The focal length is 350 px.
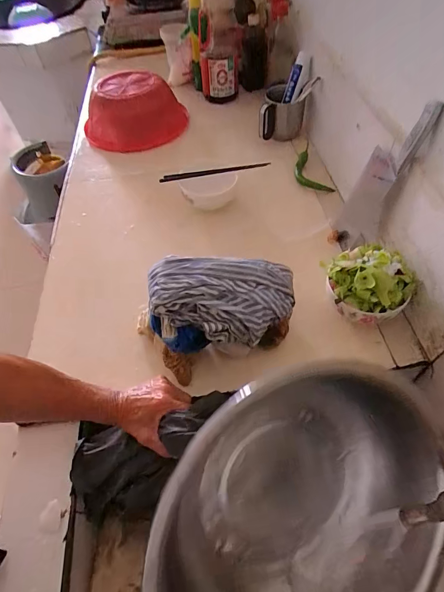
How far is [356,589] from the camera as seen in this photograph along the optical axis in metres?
0.413

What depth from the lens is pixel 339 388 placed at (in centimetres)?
43.5

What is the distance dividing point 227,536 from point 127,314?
25.83 inches

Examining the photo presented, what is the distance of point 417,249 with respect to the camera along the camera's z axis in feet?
1.837

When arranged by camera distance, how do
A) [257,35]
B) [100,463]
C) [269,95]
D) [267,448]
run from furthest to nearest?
[257,35]
[269,95]
[100,463]
[267,448]

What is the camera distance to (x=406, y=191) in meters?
0.555

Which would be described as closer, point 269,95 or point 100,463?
point 100,463

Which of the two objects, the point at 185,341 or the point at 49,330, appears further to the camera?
the point at 49,330

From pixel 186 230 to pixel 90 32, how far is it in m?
1.518

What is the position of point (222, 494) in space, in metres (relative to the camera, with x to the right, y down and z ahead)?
(0.000, 0.234, 0.408)

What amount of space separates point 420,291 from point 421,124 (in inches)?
9.68

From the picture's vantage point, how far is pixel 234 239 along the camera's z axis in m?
0.822

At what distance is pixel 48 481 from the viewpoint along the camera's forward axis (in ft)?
1.609

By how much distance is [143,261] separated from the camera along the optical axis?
84.3cm

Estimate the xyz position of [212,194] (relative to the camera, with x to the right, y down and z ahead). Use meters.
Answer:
(-0.019, -0.213, 0.726)

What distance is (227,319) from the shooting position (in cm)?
47.2

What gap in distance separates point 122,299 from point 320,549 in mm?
698

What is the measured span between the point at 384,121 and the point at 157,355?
81.6cm

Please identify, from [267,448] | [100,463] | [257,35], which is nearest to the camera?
[267,448]

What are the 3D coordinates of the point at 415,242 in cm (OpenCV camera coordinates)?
(31.5, -8.7, 56.2)

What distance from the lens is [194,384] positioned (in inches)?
21.95

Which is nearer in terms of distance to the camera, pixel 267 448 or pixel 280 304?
pixel 267 448

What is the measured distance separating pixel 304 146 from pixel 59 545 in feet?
3.095
